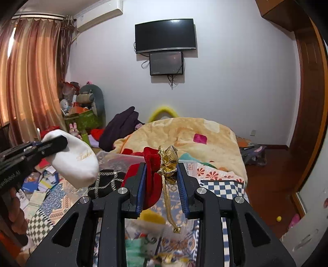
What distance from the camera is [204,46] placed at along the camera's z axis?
45.27 inches

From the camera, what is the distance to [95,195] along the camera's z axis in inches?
9.14

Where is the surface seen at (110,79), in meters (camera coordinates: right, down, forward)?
(-0.699, -0.800, 1.556)

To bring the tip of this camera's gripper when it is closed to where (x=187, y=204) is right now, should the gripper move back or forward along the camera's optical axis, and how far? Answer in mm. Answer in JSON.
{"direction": "back", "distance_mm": 62}

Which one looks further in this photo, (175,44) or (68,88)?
(68,88)

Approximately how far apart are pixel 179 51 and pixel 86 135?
1303 mm

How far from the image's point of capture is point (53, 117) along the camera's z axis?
1305 millimetres

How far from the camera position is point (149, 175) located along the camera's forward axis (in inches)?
4.31

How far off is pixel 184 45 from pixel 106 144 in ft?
4.28

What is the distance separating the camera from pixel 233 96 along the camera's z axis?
1326mm

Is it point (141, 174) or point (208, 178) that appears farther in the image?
point (208, 178)

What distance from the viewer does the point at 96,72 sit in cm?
153.9

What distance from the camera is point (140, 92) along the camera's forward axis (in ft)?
5.12

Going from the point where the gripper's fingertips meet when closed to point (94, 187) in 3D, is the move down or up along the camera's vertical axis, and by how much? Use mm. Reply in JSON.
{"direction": "down", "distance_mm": 85}

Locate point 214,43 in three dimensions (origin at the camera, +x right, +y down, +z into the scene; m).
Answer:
(0.638, -1.100, 1.102)

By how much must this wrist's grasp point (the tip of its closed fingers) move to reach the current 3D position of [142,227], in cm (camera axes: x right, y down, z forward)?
(-3.0, 11.1, 3.6)

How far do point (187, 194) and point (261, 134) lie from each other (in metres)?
2.00

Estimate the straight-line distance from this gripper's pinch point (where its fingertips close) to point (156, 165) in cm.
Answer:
1.6

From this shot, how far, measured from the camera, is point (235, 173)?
0.49 metres

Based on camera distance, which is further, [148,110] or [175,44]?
[148,110]

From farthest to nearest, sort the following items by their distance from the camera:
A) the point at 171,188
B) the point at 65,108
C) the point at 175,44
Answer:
the point at 65,108 > the point at 175,44 > the point at 171,188

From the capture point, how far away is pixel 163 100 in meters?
1.55

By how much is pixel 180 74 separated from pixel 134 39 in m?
0.79

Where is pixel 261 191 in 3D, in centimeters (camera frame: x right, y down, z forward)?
(101.1, 54.7, 86.6)

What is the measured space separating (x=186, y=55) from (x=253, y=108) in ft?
3.55

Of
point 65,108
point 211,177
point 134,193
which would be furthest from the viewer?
point 65,108

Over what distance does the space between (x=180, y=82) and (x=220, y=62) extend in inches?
22.35
